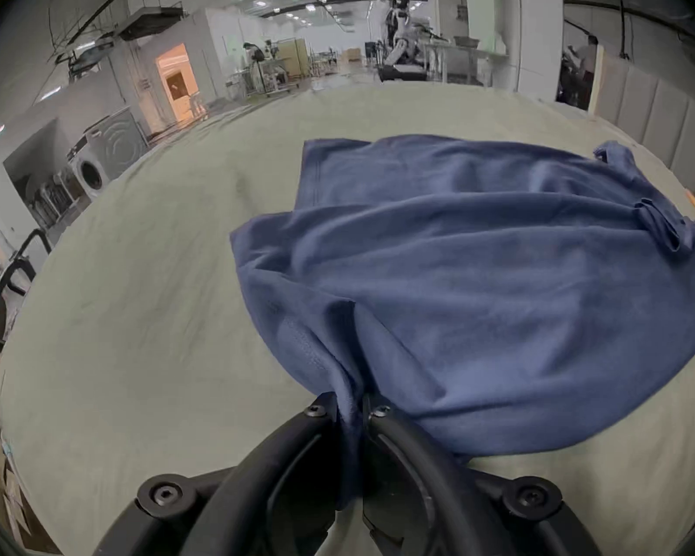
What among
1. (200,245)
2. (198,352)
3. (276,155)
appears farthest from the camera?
(276,155)

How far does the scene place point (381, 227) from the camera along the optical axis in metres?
0.144

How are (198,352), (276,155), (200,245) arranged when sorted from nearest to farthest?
(198,352)
(200,245)
(276,155)

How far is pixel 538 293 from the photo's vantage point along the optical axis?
108mm

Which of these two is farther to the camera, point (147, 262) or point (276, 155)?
point (276, 155)

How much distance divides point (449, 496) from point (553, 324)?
10.1 cm

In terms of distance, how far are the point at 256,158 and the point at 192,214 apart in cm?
11.1

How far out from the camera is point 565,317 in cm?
9.4

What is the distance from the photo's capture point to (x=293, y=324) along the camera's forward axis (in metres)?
0.116

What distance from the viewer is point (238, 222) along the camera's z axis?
183 millimetres

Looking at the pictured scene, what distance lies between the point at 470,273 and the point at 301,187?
0.145 m

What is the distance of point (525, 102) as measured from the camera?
463 millimetres

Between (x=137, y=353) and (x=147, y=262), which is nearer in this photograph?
(x=137, y=353)

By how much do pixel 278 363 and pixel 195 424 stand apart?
0.173ft

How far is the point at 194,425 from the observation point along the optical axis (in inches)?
3.50

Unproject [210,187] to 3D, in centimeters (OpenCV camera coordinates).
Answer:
(-15.3, -10.2, 24.0)

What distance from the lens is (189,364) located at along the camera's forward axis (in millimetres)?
110

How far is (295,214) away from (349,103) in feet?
1.354

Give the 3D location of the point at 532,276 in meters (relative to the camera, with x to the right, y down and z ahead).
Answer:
(0.104, -0.002, 0.114)

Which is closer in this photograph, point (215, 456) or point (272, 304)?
point (215, 456)

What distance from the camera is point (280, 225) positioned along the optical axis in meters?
0.148

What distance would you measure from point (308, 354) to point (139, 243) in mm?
233

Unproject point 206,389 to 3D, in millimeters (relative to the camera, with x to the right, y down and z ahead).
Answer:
(-69, 54, 101)
